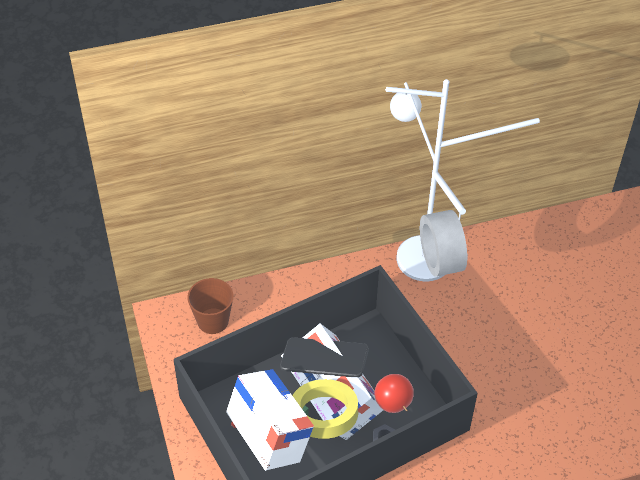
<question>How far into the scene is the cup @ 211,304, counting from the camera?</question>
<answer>2.15 m.</answer>
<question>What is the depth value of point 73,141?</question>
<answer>3.58 m.</answer>
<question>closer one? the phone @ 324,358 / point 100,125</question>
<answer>The phone @ 324,358.</answer>
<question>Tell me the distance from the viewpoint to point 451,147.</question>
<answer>2.65 m.</answer>
